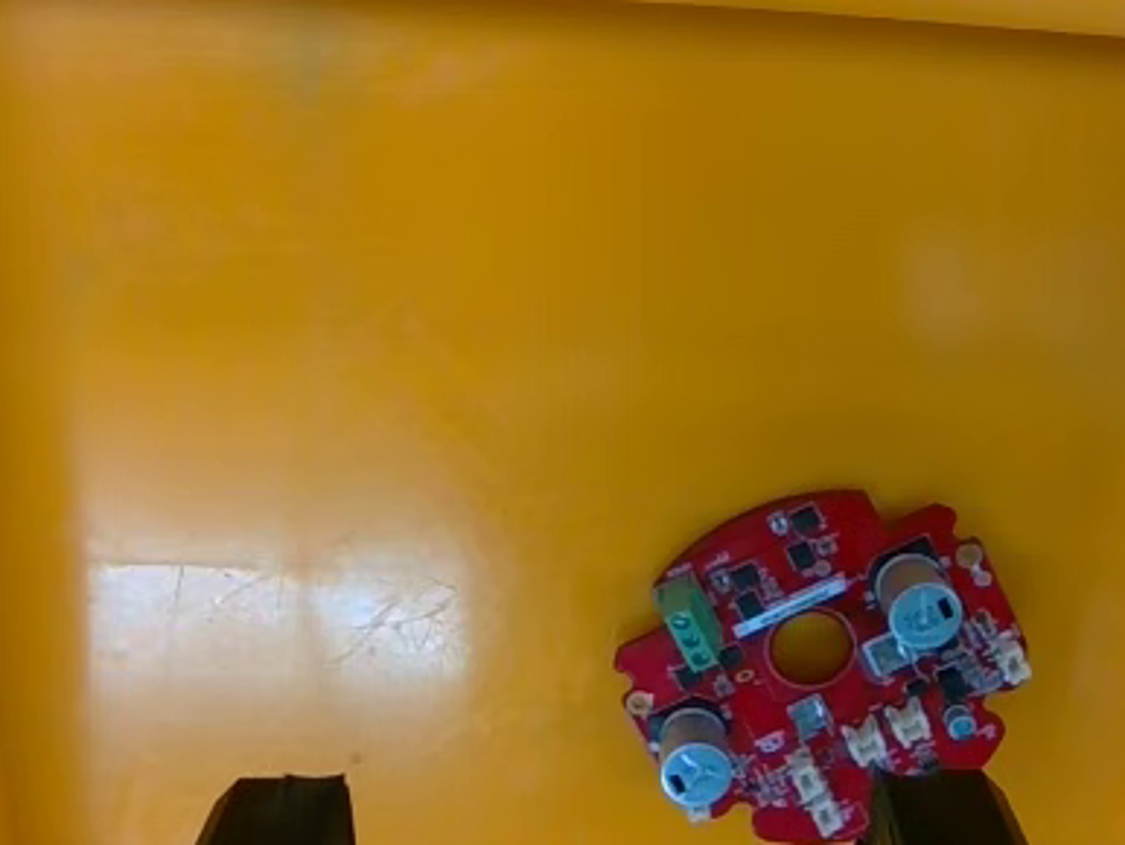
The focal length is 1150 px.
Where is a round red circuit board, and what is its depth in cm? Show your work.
Location: (782, 721)
Edges: (651, 754), (997, 580)
Apparent span = √((997 - 651)² + (754 - 580)²) = 387 px
Real span ≈ 8.9 cm
Depth = focal length · real span / apparent span = 1150 · 8.9 / 387 = 26.4 cm
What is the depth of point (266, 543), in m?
0.254
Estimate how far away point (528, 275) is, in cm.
23.5
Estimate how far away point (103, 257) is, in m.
0.227
